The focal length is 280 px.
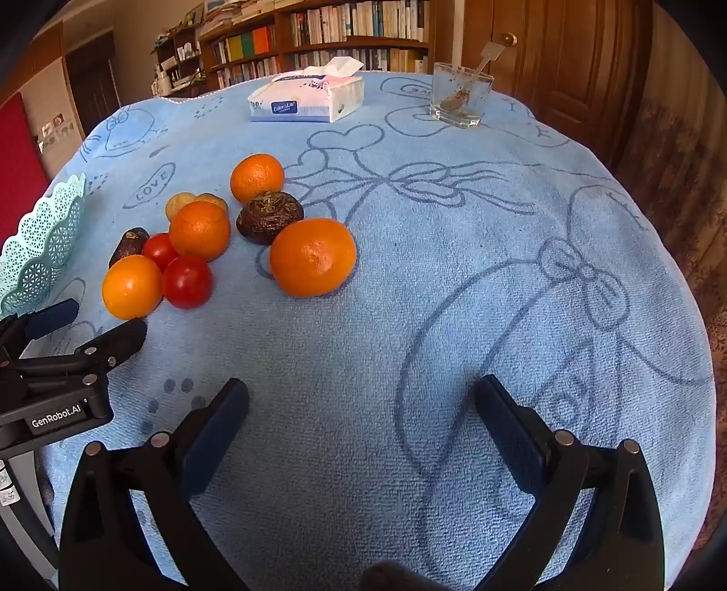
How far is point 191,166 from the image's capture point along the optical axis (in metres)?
0.240

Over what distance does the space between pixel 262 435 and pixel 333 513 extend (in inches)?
1.67

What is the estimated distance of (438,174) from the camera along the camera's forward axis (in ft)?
0.668

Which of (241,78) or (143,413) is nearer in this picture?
(143,413)

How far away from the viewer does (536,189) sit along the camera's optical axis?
0.191 meters

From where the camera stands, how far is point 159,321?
5.18 inches

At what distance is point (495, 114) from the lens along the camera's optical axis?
0.307 metres

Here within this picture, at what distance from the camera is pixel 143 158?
0.284 m

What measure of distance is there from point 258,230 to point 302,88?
0.224 metres

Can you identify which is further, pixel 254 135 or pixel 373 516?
pixel 254 135

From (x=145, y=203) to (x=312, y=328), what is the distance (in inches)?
9.40

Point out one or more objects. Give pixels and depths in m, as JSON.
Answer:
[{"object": "large tangerine", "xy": [313, 256], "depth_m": 0.121}]

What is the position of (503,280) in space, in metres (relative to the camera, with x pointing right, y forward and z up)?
(0.079, 0.142, 0.010)

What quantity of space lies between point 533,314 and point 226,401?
0.482 ft

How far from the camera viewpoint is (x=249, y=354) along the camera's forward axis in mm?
121

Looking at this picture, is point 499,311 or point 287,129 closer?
point 499,311

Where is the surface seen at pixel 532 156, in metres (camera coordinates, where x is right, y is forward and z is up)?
(0.182, 0.228, 0.152)

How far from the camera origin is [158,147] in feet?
0.983
